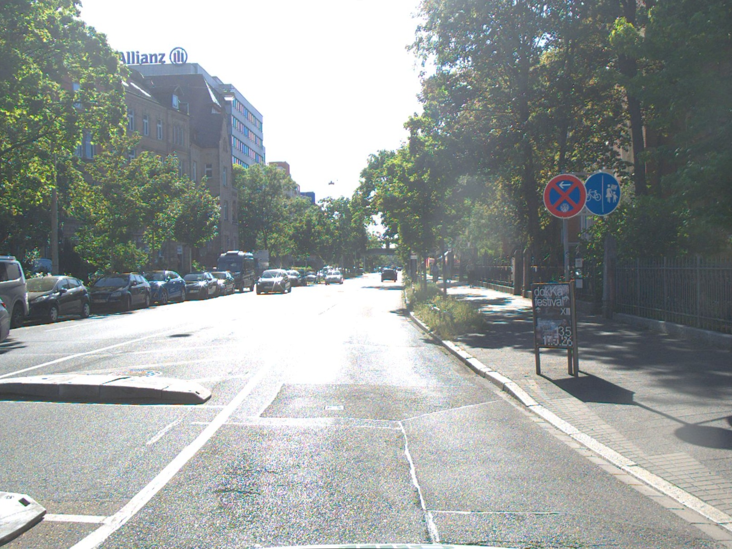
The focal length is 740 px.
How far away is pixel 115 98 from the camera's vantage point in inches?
939

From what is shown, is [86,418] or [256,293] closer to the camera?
[86,418]

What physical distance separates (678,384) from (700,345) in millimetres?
3656

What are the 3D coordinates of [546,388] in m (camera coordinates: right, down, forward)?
(2.32, 1.39, 9.51)

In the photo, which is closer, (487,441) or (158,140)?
(487,441)

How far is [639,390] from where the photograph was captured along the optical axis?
8892 mm

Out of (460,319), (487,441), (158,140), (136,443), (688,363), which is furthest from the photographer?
(158,140)

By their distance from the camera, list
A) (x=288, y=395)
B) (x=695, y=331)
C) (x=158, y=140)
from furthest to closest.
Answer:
(x=158, y=140) → (x=695, y=331) → (x=288, y=395)

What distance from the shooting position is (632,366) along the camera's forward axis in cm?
1052

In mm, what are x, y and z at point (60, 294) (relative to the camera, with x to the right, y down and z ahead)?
(-9981, 624, 23995)

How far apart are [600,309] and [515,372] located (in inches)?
409

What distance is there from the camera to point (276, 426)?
7196mm

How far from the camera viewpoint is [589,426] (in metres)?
7.52

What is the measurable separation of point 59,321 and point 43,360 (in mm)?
12578

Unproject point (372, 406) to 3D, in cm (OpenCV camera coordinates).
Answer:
(8, 147, 863)

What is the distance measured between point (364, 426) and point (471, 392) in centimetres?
271

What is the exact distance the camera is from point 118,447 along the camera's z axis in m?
6.39

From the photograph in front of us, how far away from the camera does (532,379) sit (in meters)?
10.1

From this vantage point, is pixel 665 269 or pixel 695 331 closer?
pixel 695 331

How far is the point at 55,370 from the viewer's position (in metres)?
11.0

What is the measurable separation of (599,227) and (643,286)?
10.1 meters

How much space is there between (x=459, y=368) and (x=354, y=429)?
523cm

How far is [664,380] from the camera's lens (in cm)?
931
